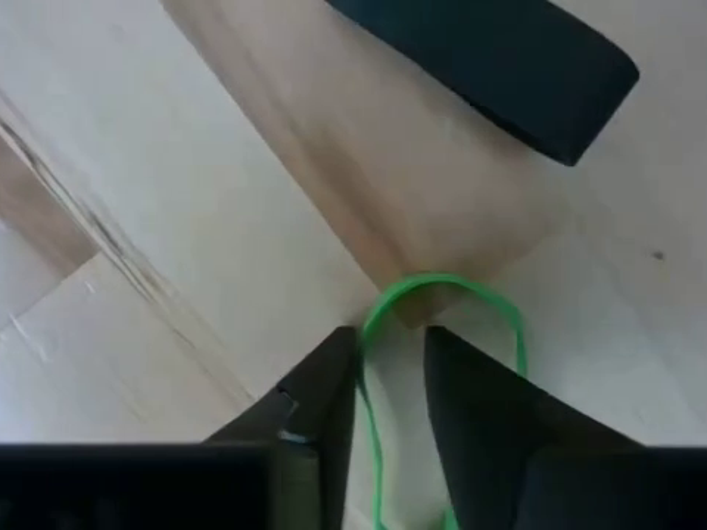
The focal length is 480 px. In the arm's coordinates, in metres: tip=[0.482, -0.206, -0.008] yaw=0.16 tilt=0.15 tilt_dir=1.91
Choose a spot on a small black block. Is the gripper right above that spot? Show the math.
Small black block: at (500, 59)
Where the gripper would land: (399, 352)
Error right in the picture ≈ 0.015 m
Error up in the picture ≈ 0.059 m
Picture right, in the arm's axes = (cos(yaw), sin(yaw)) = (cos(0.16), sin(0.16)) = (0.987, 0.159)
Picture up, in the arm's axes = (-sin(yaw), cos(yaw)) = (-0.159, 0.987)
Move = error right × picture right + error up × picture up = 0.015 × (0.987, 0.159) + 0.059 × (-0.159, 0.987) = (0.005, 0.061) m
New position = tip + move = (0.482, -0.206) + (0.005, 0.061) = (0.487, -0.145) m
Length of the move = √(0.005² + 0.061²) = 0.061 m
Lined up (within 0.02 m)? 0.061 ≥ 0.02, so no
